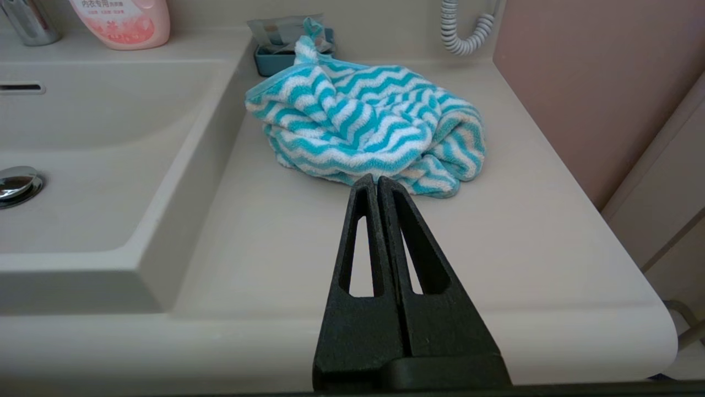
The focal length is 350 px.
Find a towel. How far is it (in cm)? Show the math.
Position in the image: (366, 129)
Edge pixels: (268, 77), (469, 181)
Apparent size = √((469 − 268)² + (181 − 77)²) = 226 px
Physical size ≈ 21.7 cm
Distance = focal length × physical size / apparent size = 350 × 21.7 / 226 = 33.6 cm
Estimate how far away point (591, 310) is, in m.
0.263
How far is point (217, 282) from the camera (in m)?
0.300
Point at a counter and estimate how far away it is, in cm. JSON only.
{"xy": [495, 243], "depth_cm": 31.2}
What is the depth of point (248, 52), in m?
0.471
